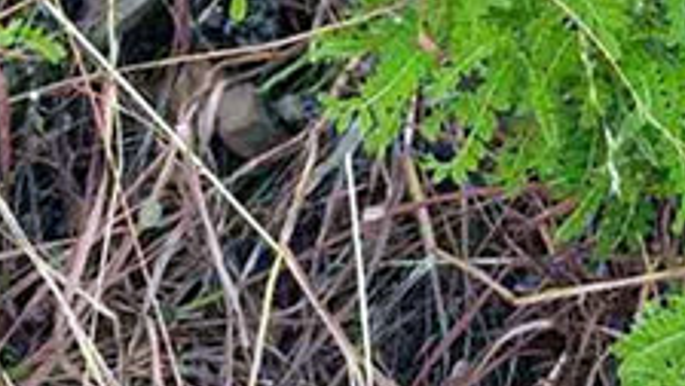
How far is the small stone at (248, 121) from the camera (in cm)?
186.2
